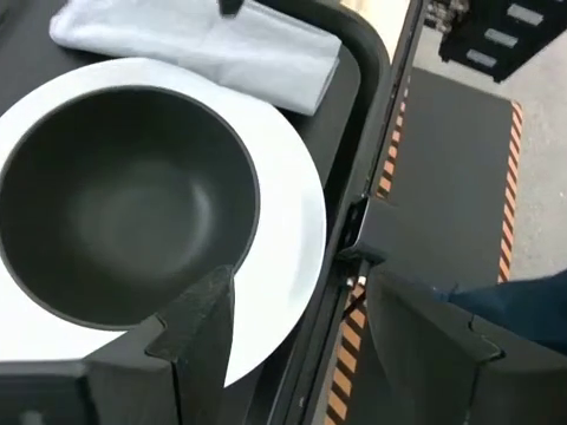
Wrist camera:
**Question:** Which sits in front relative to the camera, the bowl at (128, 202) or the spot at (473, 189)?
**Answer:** bowl at (128, 202)

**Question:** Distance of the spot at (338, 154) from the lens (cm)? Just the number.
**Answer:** 35

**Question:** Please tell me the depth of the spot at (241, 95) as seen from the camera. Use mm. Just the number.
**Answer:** 327

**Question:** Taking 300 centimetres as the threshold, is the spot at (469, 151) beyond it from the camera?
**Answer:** no

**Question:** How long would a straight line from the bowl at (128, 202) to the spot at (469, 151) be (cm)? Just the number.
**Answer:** 153

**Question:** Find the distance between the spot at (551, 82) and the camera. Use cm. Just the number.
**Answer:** 176

